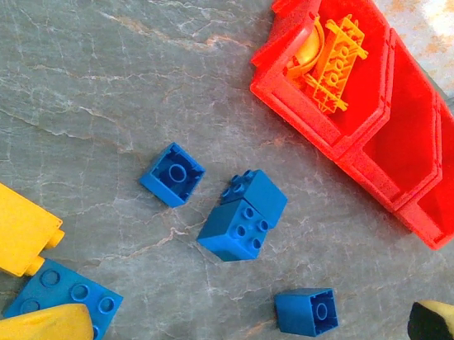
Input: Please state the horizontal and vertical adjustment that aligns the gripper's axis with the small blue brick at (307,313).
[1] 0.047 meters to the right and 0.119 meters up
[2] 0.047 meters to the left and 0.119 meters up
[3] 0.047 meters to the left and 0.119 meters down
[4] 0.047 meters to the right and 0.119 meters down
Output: 4
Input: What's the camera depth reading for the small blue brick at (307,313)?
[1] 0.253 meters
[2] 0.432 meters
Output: 1
